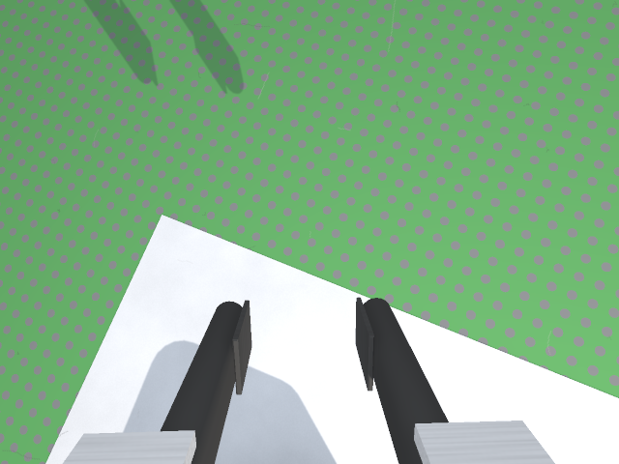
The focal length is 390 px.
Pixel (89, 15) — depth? approximately 11.1 in
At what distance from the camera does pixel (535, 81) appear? approximately 9.2 in
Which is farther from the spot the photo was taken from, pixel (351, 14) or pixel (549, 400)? pixel (351, 14)
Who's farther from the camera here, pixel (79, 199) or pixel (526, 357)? pixel (79, 199)
